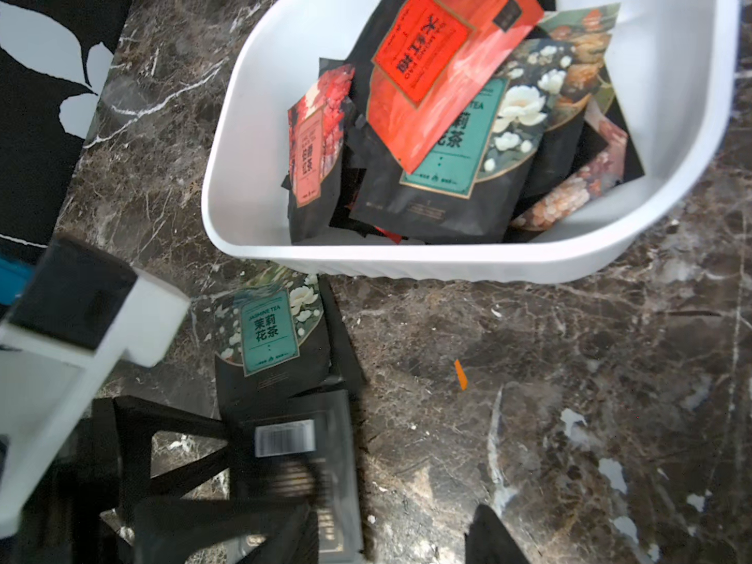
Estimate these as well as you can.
- the storage box at pixel (673, 50) horizontal side vs hand: right
- gripper advance needed to reach the storage box at pixel (673, 50): 11.9 centimeters
- vertical end effector jog to the storage box at pixel (673, 50) in wrist frame: up: 11.7 centimeters
